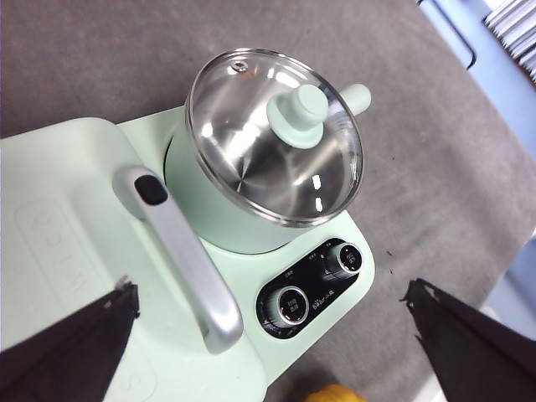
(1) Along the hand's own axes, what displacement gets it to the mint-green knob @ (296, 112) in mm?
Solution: 15 mm to the right; 36 mm up; 170 mm forward
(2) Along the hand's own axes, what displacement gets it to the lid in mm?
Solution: 1 mm to the left; 22 mm up; 175 mm forward
